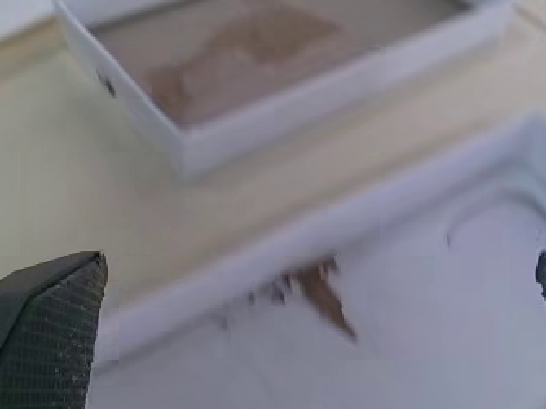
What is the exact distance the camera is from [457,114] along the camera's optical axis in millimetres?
271

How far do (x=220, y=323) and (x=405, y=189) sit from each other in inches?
3.22

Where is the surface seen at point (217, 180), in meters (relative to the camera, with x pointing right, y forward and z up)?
(-0.020, 0.233, 0.009)

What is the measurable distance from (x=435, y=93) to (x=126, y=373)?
6.91 inches

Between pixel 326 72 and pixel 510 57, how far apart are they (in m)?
0.091

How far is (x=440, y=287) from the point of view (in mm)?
215

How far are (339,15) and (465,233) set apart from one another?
128 millimetres

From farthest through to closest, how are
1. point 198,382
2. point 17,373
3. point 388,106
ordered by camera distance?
1. point 388,106
2. point 198,382
3. point 17,373

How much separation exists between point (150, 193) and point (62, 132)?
4.4 cm

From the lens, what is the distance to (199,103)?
25.4cm

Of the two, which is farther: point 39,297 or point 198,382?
point 198,382

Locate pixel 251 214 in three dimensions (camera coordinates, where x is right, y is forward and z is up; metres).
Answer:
(-0.007, 0.225, -0.003)

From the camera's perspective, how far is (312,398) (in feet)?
0.606

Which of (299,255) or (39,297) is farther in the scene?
(299,255)

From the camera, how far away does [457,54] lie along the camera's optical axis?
294 mm

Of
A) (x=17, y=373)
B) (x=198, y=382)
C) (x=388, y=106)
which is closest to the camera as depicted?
(x=17, y=373)

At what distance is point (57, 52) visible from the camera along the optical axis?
10.51 inches

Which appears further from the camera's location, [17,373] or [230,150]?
[230,150]

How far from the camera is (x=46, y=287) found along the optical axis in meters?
0.081

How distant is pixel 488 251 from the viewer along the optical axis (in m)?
0.227

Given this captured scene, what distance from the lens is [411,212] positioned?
233mm

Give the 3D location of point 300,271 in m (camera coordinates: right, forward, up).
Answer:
(0.009, 0.211, -0.022)

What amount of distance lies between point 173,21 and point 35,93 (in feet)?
0.232
